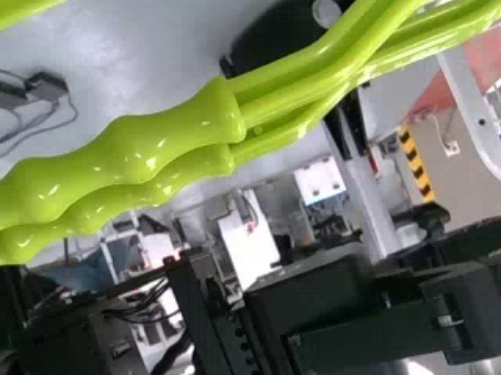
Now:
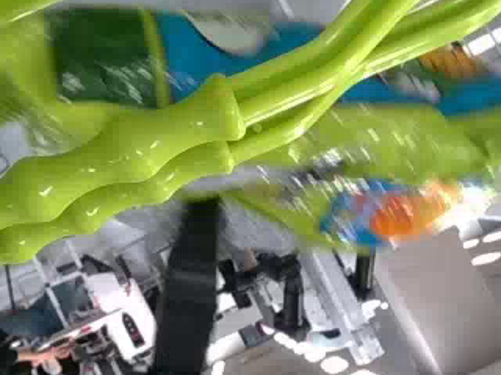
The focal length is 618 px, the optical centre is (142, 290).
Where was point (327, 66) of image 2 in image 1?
moved
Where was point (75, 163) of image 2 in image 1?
moved
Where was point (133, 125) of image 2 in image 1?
moved
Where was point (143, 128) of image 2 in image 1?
moved
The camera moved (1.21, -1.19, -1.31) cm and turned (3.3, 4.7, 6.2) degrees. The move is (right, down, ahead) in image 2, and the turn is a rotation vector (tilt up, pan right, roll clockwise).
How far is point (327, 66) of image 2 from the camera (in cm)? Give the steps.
Same point in image 1: it moved, so can't triangulate
Estimated depth ≈ 13.5 cm
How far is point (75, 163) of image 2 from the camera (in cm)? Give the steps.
Same point in image 1: it moved, so can't triangulate
Estimated depth ≈ 13.3 cm
